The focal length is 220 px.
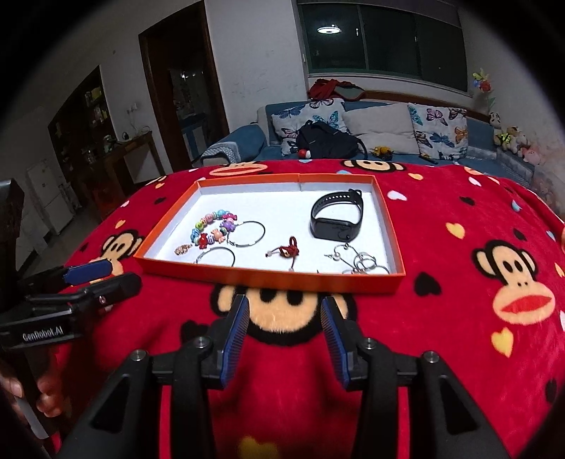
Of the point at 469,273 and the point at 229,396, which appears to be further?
the point at 469,273

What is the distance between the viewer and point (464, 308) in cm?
14.7

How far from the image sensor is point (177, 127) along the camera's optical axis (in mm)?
2125

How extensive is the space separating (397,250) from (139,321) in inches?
10.75

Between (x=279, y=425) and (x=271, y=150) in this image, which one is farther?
(x=271, y=150)

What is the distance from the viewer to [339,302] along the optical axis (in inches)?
7.35

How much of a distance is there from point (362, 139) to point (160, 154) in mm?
2199

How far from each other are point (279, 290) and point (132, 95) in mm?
2847

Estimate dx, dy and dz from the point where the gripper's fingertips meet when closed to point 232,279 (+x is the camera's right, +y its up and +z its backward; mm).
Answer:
(-51, 2, -75)

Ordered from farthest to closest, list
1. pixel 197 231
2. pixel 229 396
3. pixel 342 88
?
pixel 342 88, pixel 197 231, pixel 229 396

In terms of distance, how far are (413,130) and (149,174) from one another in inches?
115.72

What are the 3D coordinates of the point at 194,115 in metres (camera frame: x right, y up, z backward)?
(-1.371, 1.962, -2.701)

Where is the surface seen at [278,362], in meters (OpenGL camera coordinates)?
(-0.004, -0.092, -0.150)

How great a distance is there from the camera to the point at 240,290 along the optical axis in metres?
0.21

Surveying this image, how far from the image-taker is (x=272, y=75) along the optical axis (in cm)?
147.0

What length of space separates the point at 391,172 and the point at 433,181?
0.09 metres

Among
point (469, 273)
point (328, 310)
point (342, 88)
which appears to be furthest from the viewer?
point (342, 88)

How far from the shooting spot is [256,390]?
13.3 cm

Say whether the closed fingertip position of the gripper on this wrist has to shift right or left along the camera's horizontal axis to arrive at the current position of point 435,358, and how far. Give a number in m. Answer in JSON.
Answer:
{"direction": "right", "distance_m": 0.059}

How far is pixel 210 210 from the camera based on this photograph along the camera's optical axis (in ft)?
1.07

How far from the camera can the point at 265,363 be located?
15.0 centimetres

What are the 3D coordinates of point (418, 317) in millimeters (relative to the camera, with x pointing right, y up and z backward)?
(120, -65, -157)

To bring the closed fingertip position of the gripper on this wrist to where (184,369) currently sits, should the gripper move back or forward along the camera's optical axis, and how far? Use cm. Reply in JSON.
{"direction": "back", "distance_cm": 6.9}

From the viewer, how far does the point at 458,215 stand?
0.794 feet

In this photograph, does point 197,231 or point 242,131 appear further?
point 242,131

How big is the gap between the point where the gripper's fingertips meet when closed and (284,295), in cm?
7.2

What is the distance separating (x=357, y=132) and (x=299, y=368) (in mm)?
1694
